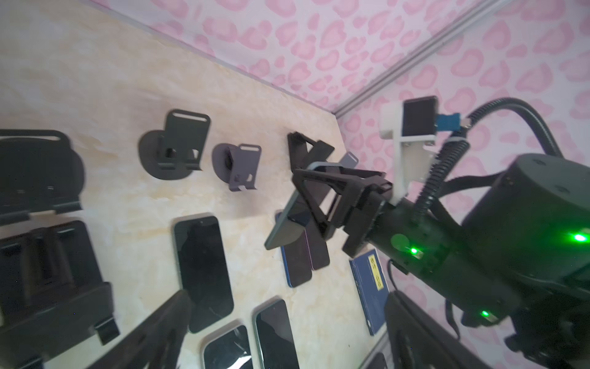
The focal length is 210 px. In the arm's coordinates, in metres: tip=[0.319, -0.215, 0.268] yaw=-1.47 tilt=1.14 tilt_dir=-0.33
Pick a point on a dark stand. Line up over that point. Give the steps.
Dark stand: at (56, 296)
Where the gripper would land: (147, 306)
Error right in the picture ≈ -0.083 m
Error up in the picture ≈ 0.006 m
Picture right, in the arm's axes = (cos(yaw), sin(yaw)) = (cos(-1.47), sin(-1.47)) = (0.101, -0.995)
Picture up, in the arm's axes = (-sin(yaw), cos(yaw)) = (0.995, 0.101)
Move = error right × picture right + error up × picture up = -0.083 × (0.101, -0.995) + 0.006 × (0.995, 0.101) = (-0.002, 0.083) m
Target = tip + move = (0.319, -0.215) + (-0.002, 0.083) = (0.317, -0.132) m
Distance to move = √((-0.002)² + 0.083²) = 0.083 m
Lined up before moving (within 0.02 m)? 0.083 ≥ 0.02, so no
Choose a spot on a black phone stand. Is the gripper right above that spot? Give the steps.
Black phone stand: at (171, 149)
Where the gripper would land: (147, 306)
Error right in the picture ≈ -0.036 m (measured in the arm's xy plane; from this camera angle, the point appears right of the landing spot)
Error up in the picture ≈ 0.173 m
Picture right, in the arm's axes = (cos(yaw), sin(yaw)) = (cos(-1.47), sin(-1.47)) = (0.101, -0.995)
Picture up, in the arm's axes = (-sin(yaw), cos(yaw)) = (0.995, 0.101)
Move = error right × picture right + error up × picture up = -0.036 × (0.101, -0.995) + 0.173 × (0.995, 0.101) = (0.168, 0.053) m
Target = tip + move = (0.319, -0.215) + (0.168, 0.053) = (0.487, -0.162) m
Distance to move = √(0.168² + 0.053²) = 0.176 m
Lined up (within 0.02 m)? 0.176 ≥ 0.02, so no
